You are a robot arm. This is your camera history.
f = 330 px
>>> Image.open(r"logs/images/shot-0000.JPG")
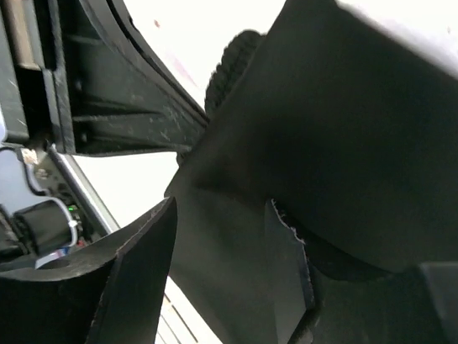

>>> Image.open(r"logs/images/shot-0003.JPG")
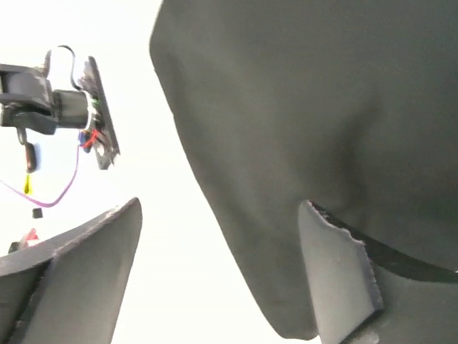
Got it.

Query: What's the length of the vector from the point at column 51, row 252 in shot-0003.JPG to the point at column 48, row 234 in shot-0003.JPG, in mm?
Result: Around 915 millimetres.
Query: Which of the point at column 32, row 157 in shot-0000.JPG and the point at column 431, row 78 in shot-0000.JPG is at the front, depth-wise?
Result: The point at column 431, row 78 in shot-0000.JPG.
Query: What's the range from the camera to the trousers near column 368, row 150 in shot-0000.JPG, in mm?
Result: Around 132 millimetres.
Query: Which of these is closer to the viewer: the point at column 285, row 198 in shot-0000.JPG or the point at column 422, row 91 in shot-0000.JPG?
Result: The point at column 422, row 91 in shot-0000.JPG.
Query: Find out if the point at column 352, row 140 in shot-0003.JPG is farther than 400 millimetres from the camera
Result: No.
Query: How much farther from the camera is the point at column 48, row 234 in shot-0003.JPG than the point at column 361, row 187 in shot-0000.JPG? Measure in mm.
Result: 740 millimetres.
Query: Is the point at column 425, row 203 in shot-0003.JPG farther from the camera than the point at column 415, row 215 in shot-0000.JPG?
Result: Yes.
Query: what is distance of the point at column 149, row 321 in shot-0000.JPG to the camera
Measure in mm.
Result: Around 108 millimetres.
